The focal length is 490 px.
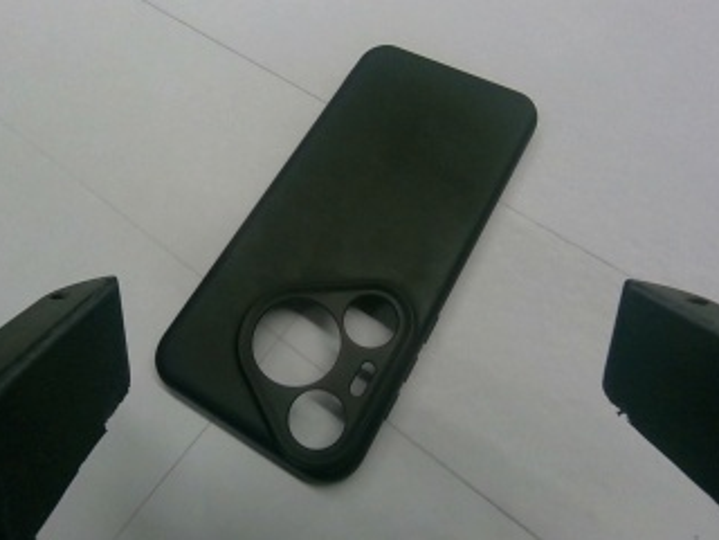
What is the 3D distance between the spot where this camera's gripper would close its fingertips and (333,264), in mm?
62

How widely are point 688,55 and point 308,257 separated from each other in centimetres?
18.6

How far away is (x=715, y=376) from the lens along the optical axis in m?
0.075

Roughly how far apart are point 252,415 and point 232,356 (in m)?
0.021

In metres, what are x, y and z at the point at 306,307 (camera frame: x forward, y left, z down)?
(0.178, 0.020, 0.014)

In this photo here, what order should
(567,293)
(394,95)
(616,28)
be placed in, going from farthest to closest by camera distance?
(616,28) → (394,95) → (567,293)

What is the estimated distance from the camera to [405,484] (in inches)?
6.13

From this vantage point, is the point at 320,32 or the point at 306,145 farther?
the point at 320,32

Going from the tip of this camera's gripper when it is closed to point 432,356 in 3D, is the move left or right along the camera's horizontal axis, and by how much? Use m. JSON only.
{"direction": "right", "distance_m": 0.026}

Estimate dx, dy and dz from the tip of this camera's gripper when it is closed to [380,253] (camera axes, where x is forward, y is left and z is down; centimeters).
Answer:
(6.3, -0.8, -1.2)

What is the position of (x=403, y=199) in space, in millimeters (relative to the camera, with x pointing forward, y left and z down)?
(184, -16, -26)

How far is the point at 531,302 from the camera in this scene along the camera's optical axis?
179 mm

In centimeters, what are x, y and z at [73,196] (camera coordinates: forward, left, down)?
(19.5, 12.1, -3.1)

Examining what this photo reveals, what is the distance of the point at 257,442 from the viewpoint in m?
0.153

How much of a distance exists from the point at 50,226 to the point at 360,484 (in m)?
0.158

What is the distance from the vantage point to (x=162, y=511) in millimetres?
152

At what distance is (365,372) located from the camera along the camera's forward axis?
16.1 cm

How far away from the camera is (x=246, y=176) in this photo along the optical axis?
199 mm

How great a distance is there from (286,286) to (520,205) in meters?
0.095

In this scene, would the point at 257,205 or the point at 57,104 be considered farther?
the point at 57,104

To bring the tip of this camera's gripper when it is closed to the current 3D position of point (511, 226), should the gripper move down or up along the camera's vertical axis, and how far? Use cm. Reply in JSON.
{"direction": "up", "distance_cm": 2.3}

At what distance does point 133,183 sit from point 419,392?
14.2 centimetres

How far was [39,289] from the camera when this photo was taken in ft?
0.590

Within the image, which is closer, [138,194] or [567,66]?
[138,194]

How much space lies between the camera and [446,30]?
0.228 metres

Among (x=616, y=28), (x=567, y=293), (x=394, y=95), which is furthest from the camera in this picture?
(x=616, y=28)

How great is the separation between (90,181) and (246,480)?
5.43 inches
